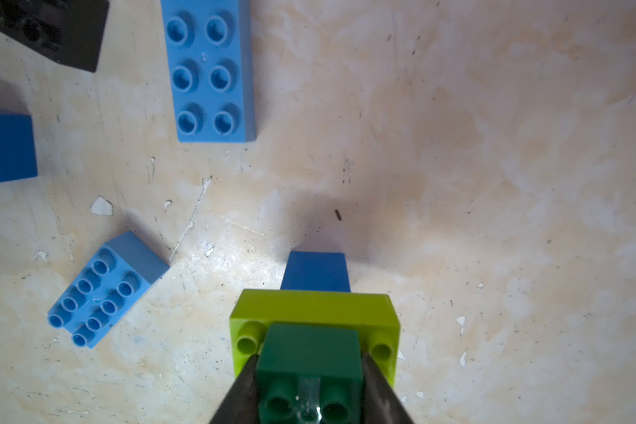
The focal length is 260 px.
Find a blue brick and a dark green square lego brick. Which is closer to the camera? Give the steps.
Blue brick: pixel (124, 268), depth ≈ 13.8 cm
Dark green square lego brick: pixel (308, 367), depth ≈ 7.9 cm
Compare the depths: 7.9 < 13.8
Closer to the camera: dark green square lego brick
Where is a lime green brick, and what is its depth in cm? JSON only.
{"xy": [364, 312], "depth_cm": 10.1}
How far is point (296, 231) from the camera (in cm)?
14.7
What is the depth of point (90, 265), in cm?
13.8
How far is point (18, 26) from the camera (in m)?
0.109
